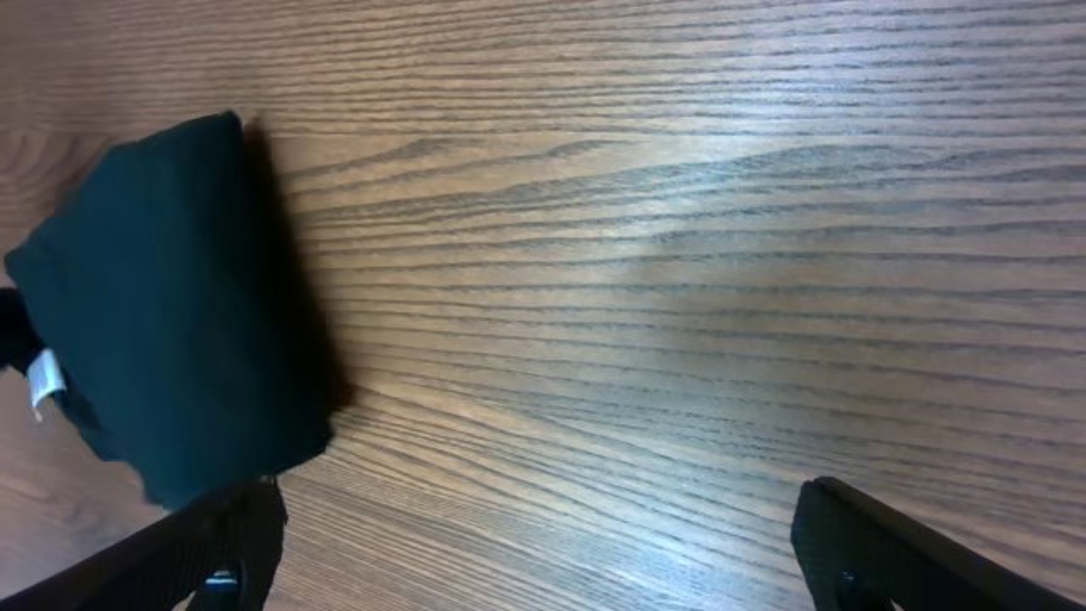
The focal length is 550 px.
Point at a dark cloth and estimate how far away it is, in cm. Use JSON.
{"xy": [160, 296], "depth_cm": 25.3}
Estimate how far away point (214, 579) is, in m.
0.078
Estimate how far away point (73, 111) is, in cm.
34.4
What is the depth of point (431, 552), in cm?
29.3
